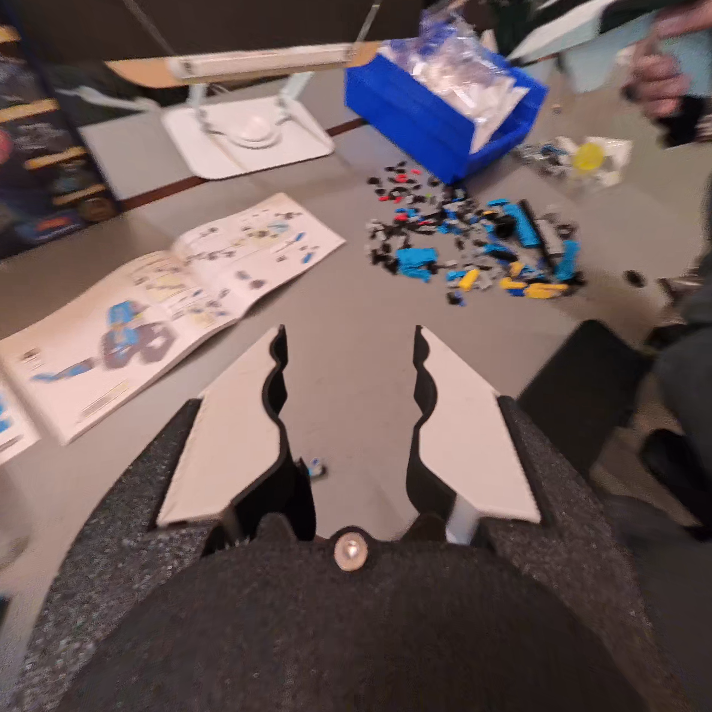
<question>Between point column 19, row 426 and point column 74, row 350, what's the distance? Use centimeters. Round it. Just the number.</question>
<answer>8</answer>
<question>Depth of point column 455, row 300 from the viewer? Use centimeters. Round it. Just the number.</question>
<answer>41</answer>
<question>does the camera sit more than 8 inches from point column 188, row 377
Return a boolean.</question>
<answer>true</answer>
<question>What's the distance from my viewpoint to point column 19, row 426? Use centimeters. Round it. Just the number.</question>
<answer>27</answer>
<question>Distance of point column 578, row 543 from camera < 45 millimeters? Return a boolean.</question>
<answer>false</answer>
